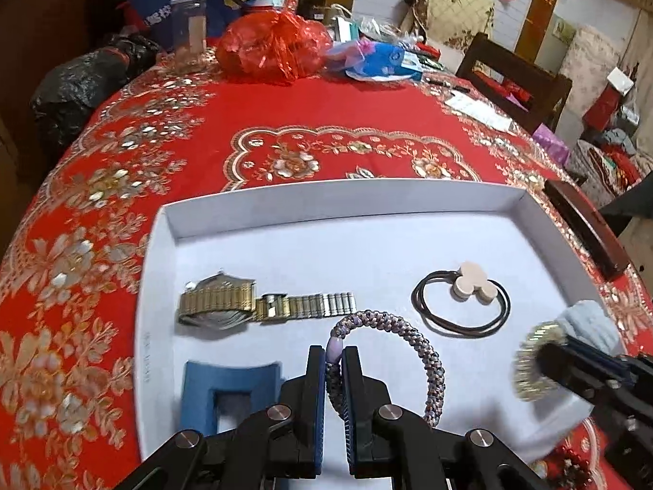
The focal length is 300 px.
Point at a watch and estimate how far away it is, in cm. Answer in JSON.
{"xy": [220, 302], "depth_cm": 16.0}
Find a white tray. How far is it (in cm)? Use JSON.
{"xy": [370, 239], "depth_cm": 21.8}
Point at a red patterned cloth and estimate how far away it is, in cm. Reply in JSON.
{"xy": [151, 150], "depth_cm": 26.5}
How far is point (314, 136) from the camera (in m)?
0.300
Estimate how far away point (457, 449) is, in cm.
6.9
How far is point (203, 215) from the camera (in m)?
0.189
